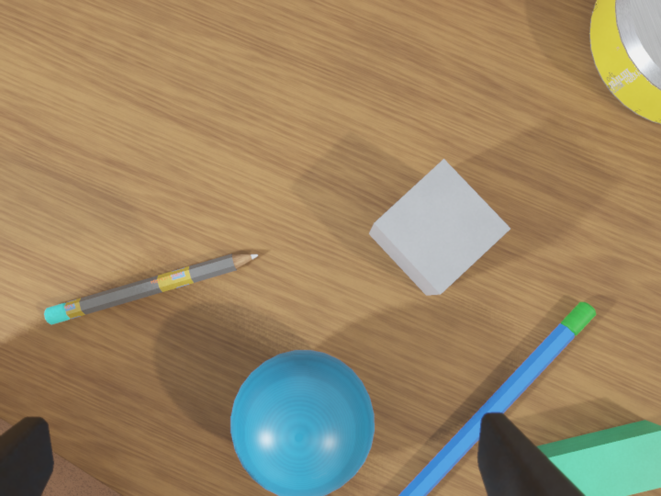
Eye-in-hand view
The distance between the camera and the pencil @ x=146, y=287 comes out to 27 cm.
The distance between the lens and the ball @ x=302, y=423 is 22 cm.
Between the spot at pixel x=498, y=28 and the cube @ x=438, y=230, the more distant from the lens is the spot at pixel x=498, y=28.
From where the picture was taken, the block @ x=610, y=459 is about 25 cm away.
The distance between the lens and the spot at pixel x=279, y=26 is 29 cm.
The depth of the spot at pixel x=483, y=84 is 29 cm.
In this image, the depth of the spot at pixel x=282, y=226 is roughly 28 cm.
